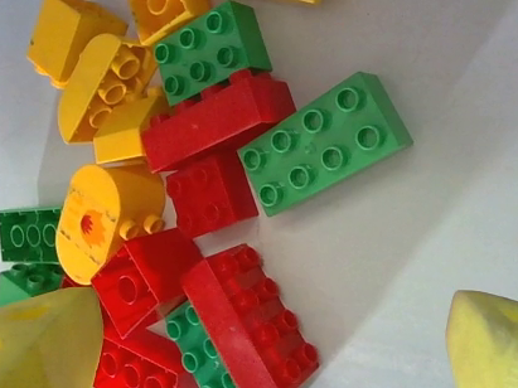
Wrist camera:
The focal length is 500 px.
To fix the centring error on the green square brick at x=23, y=281, should the camera be rotated left or right?

left

From the camera's view, is it false that the green lego at x=28, y=227 is to the left of the gripper?

no

